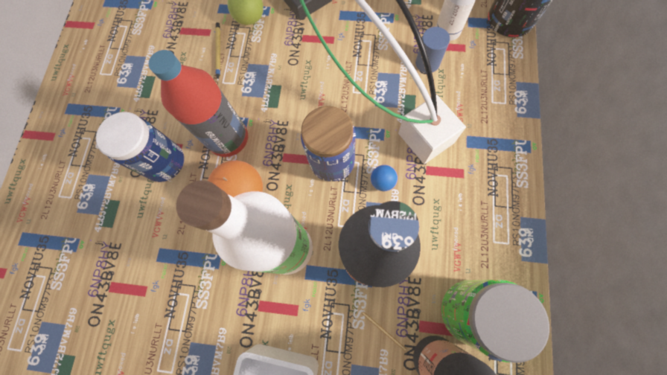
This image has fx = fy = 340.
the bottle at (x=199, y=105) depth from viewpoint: 16.1 inches
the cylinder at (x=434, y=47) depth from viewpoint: 20.1 inches
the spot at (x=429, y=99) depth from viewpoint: 17.3 inches
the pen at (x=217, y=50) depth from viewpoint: 23.4 inches
